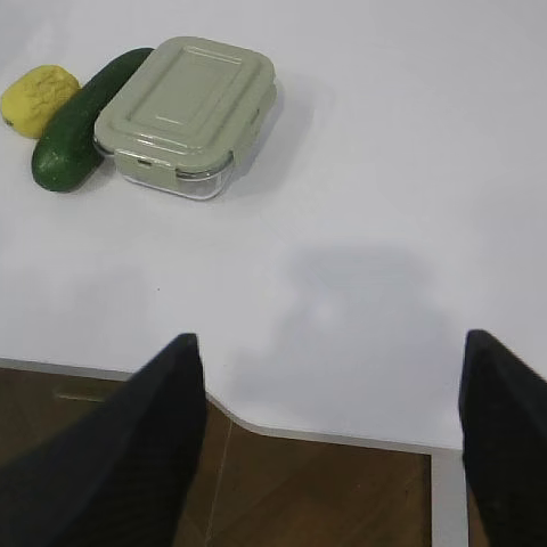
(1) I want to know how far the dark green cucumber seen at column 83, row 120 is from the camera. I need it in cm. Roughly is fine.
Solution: It's about 41 centimeters away.
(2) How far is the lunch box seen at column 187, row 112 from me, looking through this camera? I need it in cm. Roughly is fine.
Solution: 40 centimeters.
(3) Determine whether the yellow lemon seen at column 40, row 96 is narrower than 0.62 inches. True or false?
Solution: False
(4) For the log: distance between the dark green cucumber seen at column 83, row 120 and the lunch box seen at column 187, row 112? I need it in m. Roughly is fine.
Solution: Just about 0.08 meters.
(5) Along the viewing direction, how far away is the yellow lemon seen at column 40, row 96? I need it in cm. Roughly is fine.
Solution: 43 centimeters from the camera.
